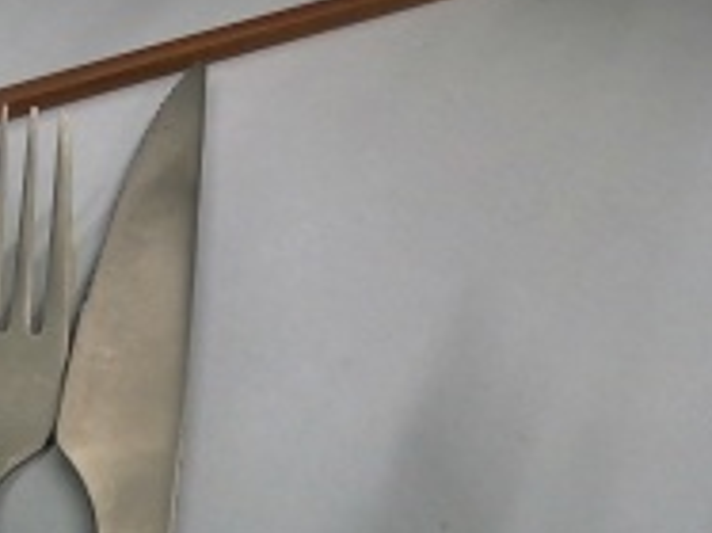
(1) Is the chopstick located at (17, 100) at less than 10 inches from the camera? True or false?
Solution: true
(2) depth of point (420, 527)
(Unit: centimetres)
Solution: around 14.3 centimetres
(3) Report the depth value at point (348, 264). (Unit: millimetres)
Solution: around 173 millimetres
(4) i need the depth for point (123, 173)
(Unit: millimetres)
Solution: around 173 millimetres
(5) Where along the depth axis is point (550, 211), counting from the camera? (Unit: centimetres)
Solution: around 19.5 centimetres
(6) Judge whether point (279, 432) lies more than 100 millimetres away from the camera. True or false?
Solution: true
